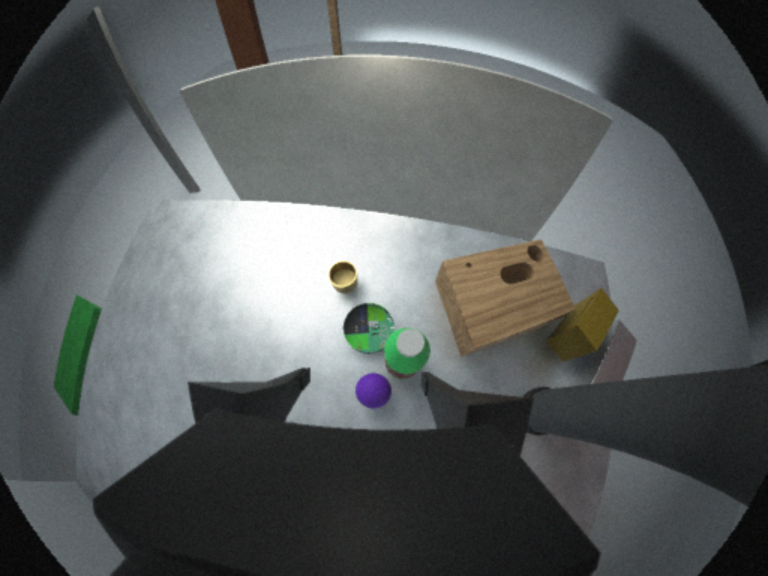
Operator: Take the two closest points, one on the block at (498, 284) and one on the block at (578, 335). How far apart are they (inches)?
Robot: 0.5
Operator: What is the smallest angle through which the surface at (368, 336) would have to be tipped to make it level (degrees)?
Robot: 0
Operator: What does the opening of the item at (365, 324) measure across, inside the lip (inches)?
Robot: 3.4
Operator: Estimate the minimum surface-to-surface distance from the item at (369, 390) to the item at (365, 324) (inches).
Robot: 1.5
